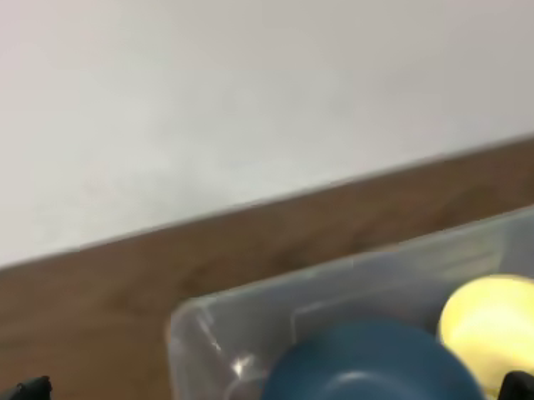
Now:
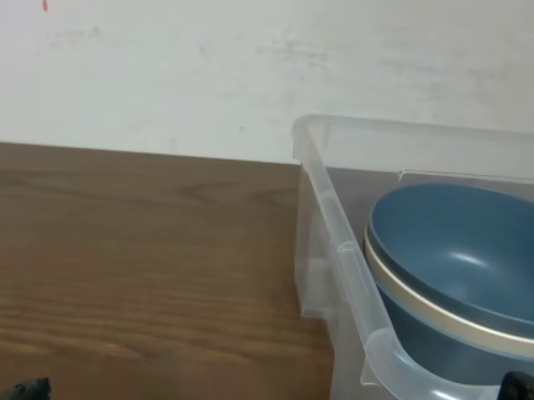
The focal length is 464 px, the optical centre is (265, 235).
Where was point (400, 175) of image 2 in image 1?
[293, 317]
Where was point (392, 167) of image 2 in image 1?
[282, 313]
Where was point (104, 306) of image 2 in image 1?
out of view
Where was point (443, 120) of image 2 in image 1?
[355, 139]
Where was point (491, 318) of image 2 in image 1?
out of view
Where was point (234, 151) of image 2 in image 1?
[157, 225]
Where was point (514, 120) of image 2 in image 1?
[432, 116]
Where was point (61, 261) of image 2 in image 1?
out of view
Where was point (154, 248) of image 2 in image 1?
out of view
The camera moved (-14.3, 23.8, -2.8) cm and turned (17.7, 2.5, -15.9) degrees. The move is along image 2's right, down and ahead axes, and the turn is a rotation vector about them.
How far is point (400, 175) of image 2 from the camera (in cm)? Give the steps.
Match in image 1: (293, 317)
Lens distortion: small
Without the rotation = (293, 317) rotated by (-17.7, -2.5, 15.9) degrees = (227, 479)
Disparity in y = 479 − 175 = 304 px
Pixels from centre = 479 − 235 = 244 px
Depth = (focal length × move down − pixels from centre × move ahead) / disparity = (464 × 23.8 − 244 × (-2.8)) / 304 = (11043.2 − (-683.2)) / 304 = 11726.4 / 304 = 38.6 cm
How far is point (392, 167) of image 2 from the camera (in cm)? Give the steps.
Match in image 1: (282, 313)
Lens distortion: small
Without the rotation = (282, 313) rotated by (-17.7, -2.5, 15.9) degrees = (217, 471)
Disparity in y = 471 − 167 = 304 px
Pixels from centre = 471 − 235 = 236 px
Depth = (focal length × move down − pixels from centre × move ahead) / disparity = (464 × 23.8 − 236 × (-2.8)) / 304 = (11043.2 − (-660.8)) / 304 = 11704 / 304 = 38.5 cm
